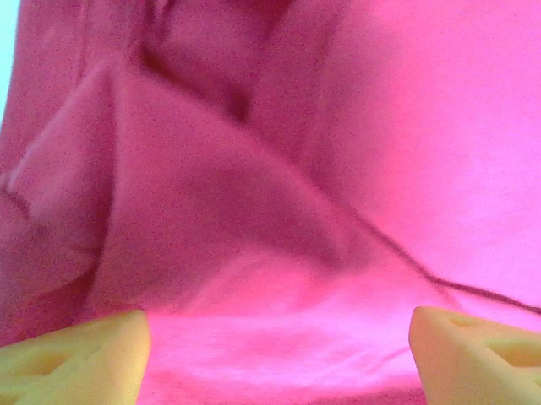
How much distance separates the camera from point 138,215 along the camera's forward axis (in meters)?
0.090

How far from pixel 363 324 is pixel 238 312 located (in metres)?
0.050

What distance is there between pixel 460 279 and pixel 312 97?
0.103 m

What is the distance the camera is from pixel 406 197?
122 millimetres

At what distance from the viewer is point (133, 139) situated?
3.38 inches

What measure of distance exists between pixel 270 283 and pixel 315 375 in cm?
6.1

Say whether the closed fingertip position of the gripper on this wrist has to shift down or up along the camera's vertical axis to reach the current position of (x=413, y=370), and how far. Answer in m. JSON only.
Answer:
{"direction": "down", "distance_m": 0.041}

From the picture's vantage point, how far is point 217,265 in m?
0.099

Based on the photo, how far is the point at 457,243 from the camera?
0.441ft

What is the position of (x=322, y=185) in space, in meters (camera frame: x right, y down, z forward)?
(0.016, -0.006, 0.111)

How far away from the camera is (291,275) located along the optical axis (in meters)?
0.108

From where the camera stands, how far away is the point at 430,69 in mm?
105

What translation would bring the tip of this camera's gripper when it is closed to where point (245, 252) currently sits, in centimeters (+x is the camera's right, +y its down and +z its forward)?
(-1.0, -1.9, 0.7)

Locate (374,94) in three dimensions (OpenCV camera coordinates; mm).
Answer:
(32, -34, 104)

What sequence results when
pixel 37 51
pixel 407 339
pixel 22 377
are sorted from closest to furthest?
pixel 22 377, pixel 37 51, pixel 407 339

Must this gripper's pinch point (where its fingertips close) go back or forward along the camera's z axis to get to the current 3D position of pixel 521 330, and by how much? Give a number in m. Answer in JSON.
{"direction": "back", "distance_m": 0.020}

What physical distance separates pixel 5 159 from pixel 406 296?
0.137m

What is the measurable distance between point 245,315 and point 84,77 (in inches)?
3.40

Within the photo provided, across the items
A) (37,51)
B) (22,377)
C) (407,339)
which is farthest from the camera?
(407,339)

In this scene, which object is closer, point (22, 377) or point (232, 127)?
point (22, 377)

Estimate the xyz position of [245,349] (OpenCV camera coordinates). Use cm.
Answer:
(-1.0, 5.5, 12.2)

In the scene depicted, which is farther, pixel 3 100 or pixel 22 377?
pixel 3 100

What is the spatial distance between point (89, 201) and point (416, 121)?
0.344ft

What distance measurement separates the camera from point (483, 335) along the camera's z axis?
0.073m

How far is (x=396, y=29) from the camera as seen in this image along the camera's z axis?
9.7 cm

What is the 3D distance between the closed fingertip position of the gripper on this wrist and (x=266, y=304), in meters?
0.019

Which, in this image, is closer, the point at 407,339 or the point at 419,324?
the point at 419,324
